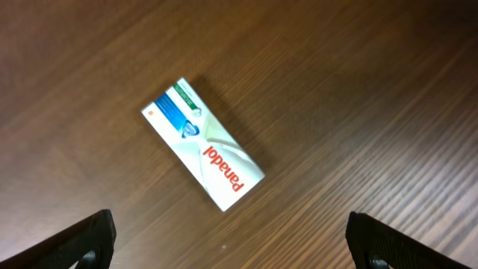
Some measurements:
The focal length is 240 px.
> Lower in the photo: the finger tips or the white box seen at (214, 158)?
The finger tips are lower in the photo.
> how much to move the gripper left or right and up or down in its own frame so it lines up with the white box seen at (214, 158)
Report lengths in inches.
The gripper should go 0.8 inches to the left and 1.6 inches down.
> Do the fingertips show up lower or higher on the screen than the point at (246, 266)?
The fingertips are higher in the image.
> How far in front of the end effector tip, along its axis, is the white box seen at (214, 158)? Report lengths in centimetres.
Roughly 12.0 centimetres.
